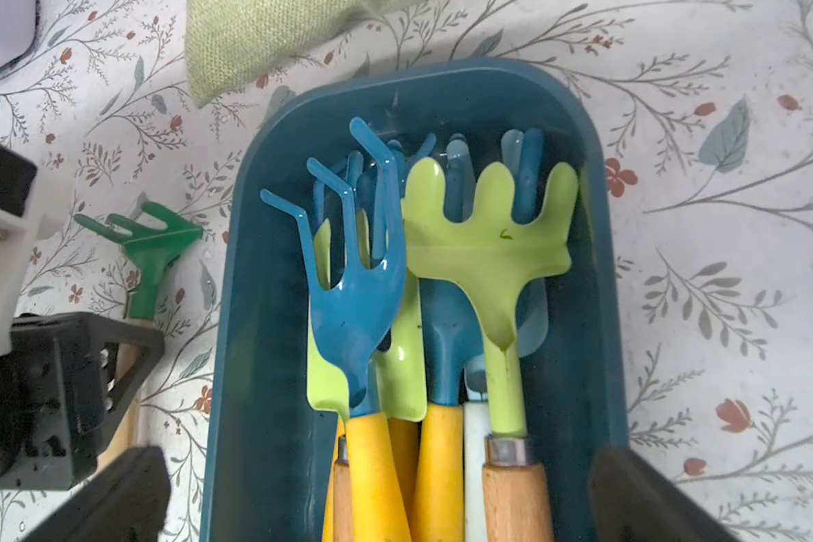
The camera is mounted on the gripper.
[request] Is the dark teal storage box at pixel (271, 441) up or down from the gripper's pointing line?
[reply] It's down.
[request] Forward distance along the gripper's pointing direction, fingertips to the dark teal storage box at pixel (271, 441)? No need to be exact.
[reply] 9 centimetres along the approach axis.
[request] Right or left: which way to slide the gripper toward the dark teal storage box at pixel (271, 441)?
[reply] The dark teal storage box at pixel (271, 441)? left.
